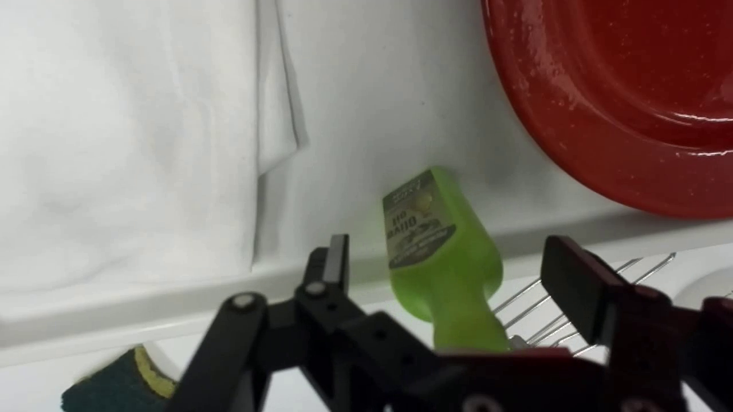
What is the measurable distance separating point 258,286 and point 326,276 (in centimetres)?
12.8

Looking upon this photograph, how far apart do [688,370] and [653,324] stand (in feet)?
0.113

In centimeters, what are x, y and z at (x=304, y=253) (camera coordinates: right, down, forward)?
(-3.6, 2.7, 24.1)

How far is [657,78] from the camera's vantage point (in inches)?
7.83

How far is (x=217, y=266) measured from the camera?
228mm

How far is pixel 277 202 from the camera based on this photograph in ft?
0.745

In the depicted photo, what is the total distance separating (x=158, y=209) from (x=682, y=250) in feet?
0.902

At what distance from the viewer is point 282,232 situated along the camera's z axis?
0.235 meters

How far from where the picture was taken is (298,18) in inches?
7.53

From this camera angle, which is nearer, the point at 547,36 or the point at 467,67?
the point at 547,36

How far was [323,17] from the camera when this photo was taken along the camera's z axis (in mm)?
192

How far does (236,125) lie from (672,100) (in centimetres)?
20.9

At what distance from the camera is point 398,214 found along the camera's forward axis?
201 mm

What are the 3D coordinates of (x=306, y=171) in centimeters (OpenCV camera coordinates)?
(-3.2, -1.8, 22.0)

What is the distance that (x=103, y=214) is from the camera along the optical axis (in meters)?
0.202

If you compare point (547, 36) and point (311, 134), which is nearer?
point (547, 36)

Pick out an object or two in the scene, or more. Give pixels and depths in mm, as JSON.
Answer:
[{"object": "white cloth", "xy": [132, 143], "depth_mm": 189}, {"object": "olive oil bottle", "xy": [453, 257], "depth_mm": 152}]
